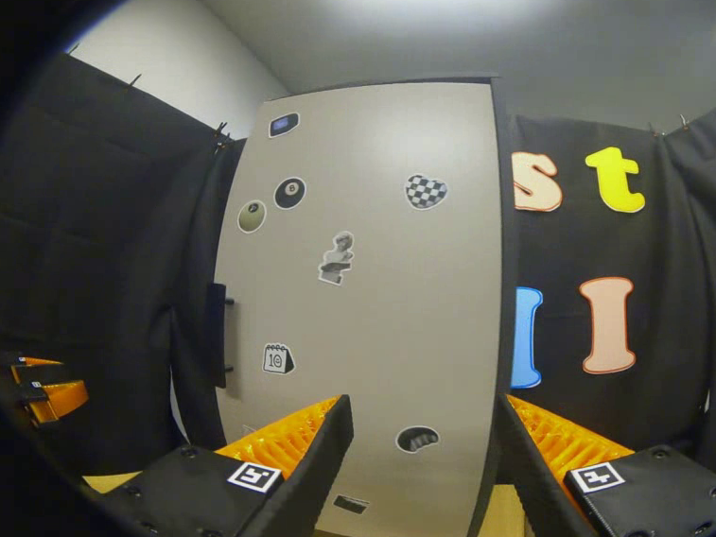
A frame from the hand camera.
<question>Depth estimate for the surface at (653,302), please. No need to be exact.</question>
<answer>48 cm</answer>
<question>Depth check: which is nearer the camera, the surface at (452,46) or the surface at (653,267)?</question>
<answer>the surface at (653,267)</answer>
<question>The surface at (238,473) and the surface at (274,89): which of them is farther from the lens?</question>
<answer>the surface at (274,89)</answer>
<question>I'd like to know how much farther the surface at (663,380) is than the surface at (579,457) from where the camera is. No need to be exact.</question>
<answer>35 cm</answer>
